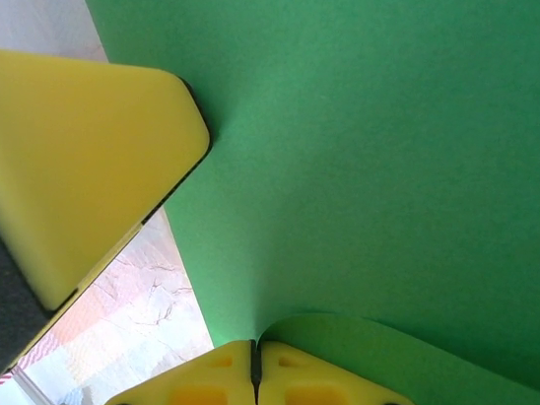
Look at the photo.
I'd like to know which is nearer the camera: the spot at pixel (157, 340) or the spot at pixel (241, 70). Answer in a sentence.
Answer: Pretty sure it's the spot at pixel (241, 70).
I'd like to know which is nearer the camera: the spot at pixel (250, 288) or the spot at pixel (397, 402). Answer in a sentence.
Answer: Pretty sure it's the spot at pixel (397, 402).
Calculate the distance from the spot at pixel (397, 402) to the spot at pixel (157, 340). Tell me briefly.
Answer: Approximately 9.7 cm.
What's the as-the-crow-flies distance from the spot at pixel (241, 70) to the spot at pixel (250, 288)? Tell me briefly.
Answer: Just about 4.7 cm.
Give me the range from the camera to the spot at pixel (440, 377). Tell me briefly.
Answer: Roughly 6.2 cm from the viewpoint.
How far does the camera sit from the spot at pixel (68, 197)? Tell me briefly.
Answer: Depth: 4.9 cm.
Range to the spot at pixel (33, 172)? Answer in a sentence.
Answer: I'd estimate 4.6 cm.
